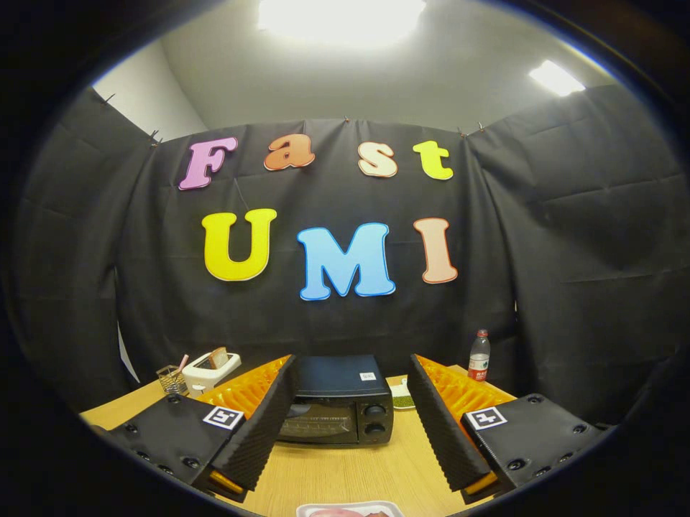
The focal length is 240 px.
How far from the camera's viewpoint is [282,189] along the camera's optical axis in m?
0.92

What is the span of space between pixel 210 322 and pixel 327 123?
1209 mm

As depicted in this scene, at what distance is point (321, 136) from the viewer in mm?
1030

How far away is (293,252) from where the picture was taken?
0.86 meters

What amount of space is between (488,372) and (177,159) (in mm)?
1905

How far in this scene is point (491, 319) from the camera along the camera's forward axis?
2.666ft

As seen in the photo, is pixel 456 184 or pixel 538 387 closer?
pixel 538 387

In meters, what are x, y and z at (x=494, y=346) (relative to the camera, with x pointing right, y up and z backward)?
(0.617, -0.417, -0.773)

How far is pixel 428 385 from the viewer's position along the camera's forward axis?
0.10 metres

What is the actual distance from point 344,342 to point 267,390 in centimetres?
75.2

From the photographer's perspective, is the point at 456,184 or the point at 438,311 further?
the point at 456,184

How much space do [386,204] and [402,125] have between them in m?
0.65

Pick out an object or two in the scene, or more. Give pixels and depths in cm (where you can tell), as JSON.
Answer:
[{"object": "black toaster oven", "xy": [339, 403], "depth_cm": 32.0}, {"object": "small wire basket", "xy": [169, 378]}, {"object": "white toaster", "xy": [206, 370], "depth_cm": 44.4}, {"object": "wooden table", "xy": [353, 470]}, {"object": "plastic bottle", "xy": [479, 355], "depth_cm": 52.7}, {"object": "white tray", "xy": [360, 508]}]

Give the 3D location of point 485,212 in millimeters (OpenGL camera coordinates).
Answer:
(655, 255, -949)

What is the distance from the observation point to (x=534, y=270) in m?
0.68

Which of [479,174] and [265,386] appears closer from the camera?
[265,386]

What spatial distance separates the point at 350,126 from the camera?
42.14 inches

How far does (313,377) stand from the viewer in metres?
0.40
